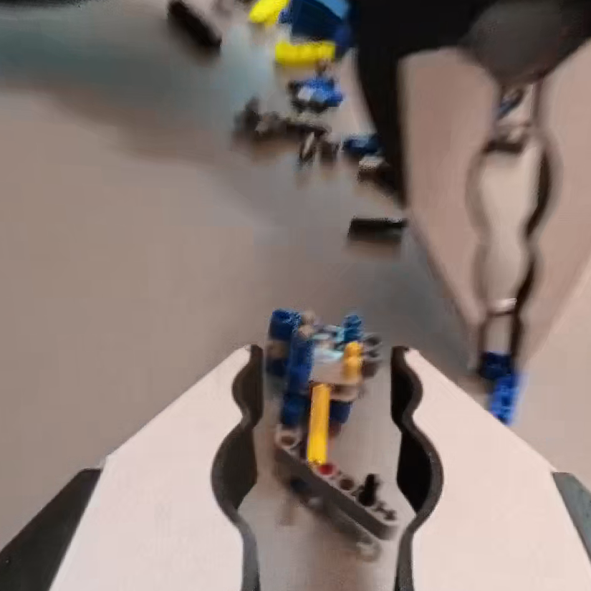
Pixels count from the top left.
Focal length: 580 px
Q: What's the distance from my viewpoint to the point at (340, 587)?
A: approximately 158 mm
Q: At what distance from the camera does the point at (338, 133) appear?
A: approximately 314 mm
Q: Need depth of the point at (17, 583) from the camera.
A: approximately 70 mm
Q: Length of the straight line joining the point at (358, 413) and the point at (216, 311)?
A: approximately 71 mm
